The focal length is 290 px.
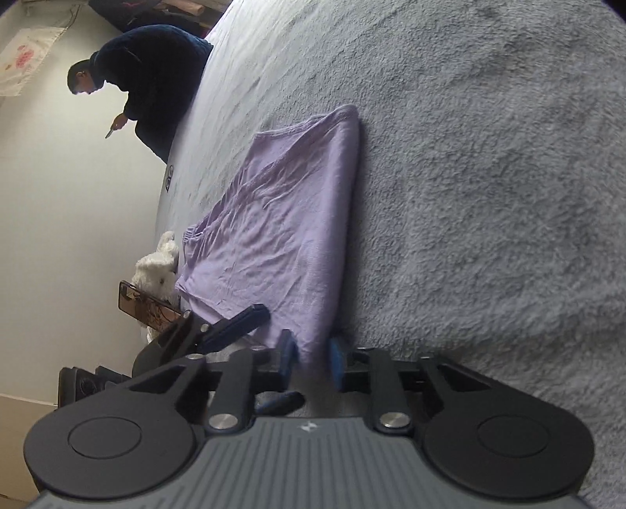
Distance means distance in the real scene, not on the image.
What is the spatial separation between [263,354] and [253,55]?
1.682 feet

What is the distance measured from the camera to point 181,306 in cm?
53.5

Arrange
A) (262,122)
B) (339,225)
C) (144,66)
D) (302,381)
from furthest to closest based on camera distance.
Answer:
(144,66)
(262,122)
(302,381)
(339,225)

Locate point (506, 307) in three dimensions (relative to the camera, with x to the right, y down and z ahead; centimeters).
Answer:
(6.8, 1.4, 8.3)

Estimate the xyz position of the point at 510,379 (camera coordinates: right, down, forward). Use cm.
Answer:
(7.0, 4.0, 7.8)

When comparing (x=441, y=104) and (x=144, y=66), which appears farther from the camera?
(x=144, y=66)

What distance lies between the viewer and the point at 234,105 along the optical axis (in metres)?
0.425

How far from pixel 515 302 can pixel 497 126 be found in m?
0.070

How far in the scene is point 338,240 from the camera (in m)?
0.157

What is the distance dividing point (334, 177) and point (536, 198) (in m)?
0.111

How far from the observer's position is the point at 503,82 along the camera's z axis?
88mm

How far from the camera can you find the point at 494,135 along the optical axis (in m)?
0.091

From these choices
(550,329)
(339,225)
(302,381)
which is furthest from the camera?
(302,381)

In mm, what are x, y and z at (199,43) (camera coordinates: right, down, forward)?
(-528, -1067, 1024)

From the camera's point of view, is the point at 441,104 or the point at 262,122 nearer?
the point at 441,104

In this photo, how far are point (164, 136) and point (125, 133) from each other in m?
0.719

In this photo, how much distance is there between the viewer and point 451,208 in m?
0.108

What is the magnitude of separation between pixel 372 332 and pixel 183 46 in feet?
4.801

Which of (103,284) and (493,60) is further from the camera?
(103,284)

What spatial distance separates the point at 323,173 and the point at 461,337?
12.6 cm

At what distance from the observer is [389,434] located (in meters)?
0.052

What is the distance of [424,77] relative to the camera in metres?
0.126

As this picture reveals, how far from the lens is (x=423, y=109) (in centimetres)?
12.5
